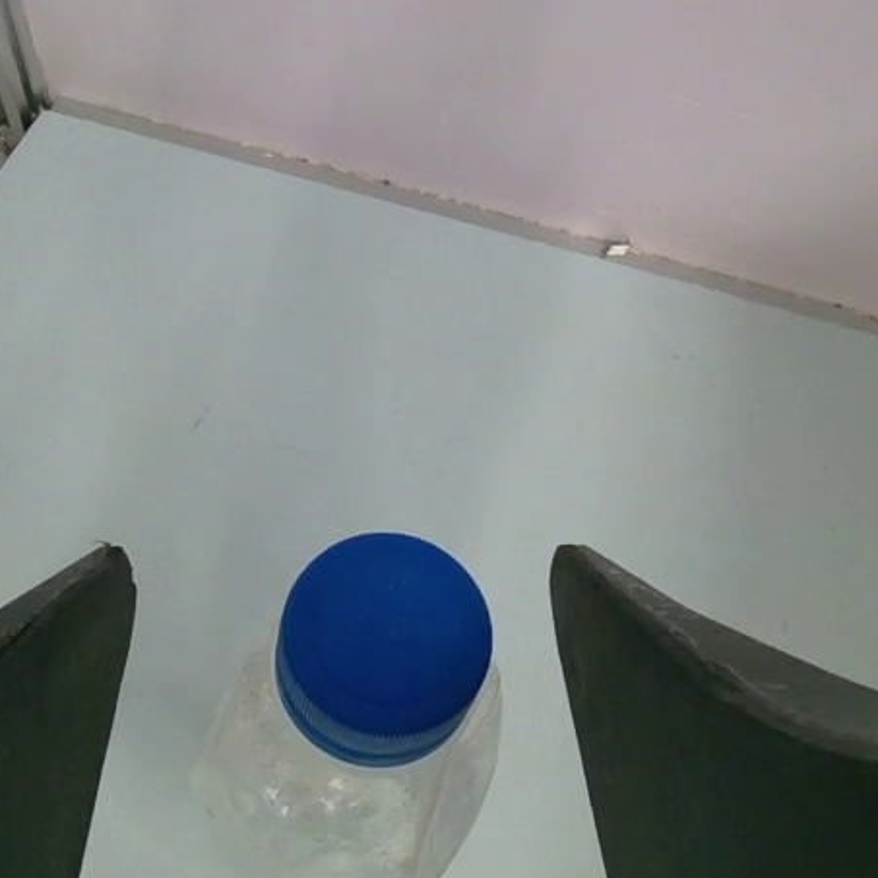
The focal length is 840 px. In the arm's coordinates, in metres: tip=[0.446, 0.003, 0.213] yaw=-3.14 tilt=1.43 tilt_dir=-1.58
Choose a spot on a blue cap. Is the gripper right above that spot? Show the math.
Blue cap: pixel (384, 630)
Going straight down, the gripper lands at: (298, 782)
Gap right in the image: about 0.005 m
Gap up in the image: about -0.022 m (as if seen from straight overhead; perspective puts the point's pixel above the landing spot)
Image right, in the arm's axes = (cos(yaw), sin(yaw)) = (cos(-3.14), sin(-3.14)) = (-1.000, -0.002)
Image up, in the arm's axes = (-sin(yaw), cos(yaw)) = (0.002, -1.000)
Move = gap right * image right + gap up * image up = 0.005 * (-1.000, -0.002) + (-0.022) * (0.002, -1.000) = (-0.005, 0.022) m
Goal = tip + move = (0.446, 0.003) + (-0.005, 0.022) = (0.441, 0.025) m
Distance to move = sqrt((-0.005)^2 + 0.022^2) = 0.023 m
Lined up (within 0.02 m)? 0.023 >= 0.02, so no
